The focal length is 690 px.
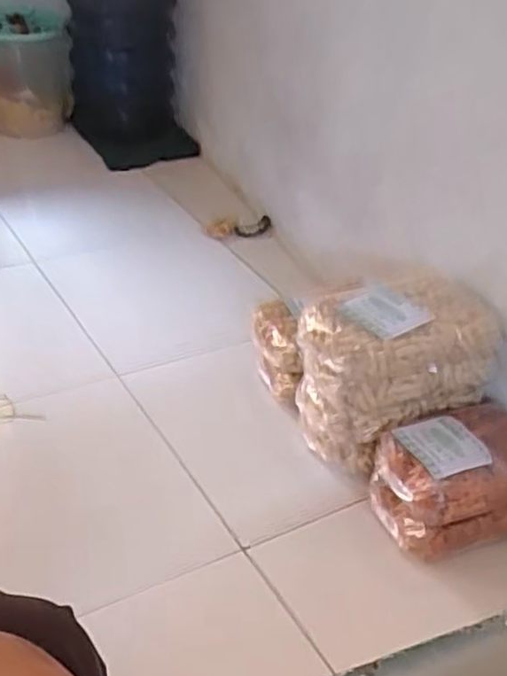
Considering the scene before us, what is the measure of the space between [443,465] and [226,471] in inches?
17.39

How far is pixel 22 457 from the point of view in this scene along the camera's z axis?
40.00 inches

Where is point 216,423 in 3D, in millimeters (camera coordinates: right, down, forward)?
(-65, 157, 1212)

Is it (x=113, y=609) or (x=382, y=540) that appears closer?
(x=113, y=609)

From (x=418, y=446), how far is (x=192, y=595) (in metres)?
0.35

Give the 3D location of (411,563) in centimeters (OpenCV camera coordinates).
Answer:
(20.9, 30.1, 89.0)

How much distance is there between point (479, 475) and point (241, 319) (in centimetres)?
84.0

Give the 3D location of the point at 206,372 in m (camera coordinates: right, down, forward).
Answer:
(-0.081, 0.067, 1.205)

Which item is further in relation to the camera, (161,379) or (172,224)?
(172,224)

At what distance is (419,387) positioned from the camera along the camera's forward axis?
966 mm

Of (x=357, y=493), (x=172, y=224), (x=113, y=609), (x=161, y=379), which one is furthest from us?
(x=172, y=224)

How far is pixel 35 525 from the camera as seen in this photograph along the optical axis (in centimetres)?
97.6

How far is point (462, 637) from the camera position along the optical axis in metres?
0.62

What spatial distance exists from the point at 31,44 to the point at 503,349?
4.363 ft

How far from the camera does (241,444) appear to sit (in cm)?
121.3

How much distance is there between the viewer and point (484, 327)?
39.10 inches

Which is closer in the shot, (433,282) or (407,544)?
(407,544)

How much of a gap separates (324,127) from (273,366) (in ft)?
2.15

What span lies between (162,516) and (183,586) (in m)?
0.18

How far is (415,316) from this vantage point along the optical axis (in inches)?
37.26

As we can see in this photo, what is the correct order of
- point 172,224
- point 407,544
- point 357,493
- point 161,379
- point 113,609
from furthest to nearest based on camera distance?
point 172,224
point 161,379
point 357,493
point 407,544
point 113,609

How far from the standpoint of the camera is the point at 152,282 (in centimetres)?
161.9

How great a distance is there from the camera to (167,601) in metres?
0.82
